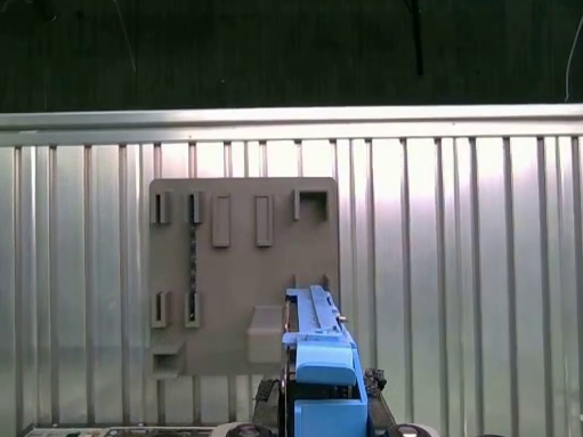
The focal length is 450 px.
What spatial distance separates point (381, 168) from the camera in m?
0.51

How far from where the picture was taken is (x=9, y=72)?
128.4cm

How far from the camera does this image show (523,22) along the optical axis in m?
1.28

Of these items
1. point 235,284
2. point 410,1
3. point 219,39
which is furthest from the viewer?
point 219,39

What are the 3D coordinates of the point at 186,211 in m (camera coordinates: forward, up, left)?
(0.475, 0.007, 0.110)

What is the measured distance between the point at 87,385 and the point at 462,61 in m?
1.24

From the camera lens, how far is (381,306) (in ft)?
1.66

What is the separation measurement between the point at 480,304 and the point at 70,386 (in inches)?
18.33

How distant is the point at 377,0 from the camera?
127.9cm

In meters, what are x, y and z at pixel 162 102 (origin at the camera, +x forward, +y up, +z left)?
(1.287, 0.334, 0.370)

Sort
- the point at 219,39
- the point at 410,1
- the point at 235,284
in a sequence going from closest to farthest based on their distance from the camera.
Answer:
the point at 235,284
the point at 410,1
the point at 219,39

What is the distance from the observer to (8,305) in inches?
19.62

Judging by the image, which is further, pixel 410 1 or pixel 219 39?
pixel 219 39

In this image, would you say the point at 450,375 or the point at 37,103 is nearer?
the point at 450,375

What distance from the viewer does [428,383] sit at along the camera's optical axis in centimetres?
50.7

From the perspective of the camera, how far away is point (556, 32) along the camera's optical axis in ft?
4.22

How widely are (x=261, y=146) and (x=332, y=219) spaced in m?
0.11

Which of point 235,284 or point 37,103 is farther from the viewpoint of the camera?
point 37,103

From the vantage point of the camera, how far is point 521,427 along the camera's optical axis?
1.667 ft

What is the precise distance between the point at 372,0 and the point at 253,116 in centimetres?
97.2

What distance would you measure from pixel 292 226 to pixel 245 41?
954 millimetres

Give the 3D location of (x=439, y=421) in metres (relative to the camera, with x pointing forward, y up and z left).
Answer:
(0.507, -0.227, -0.166)

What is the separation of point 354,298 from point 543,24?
1.21 meters
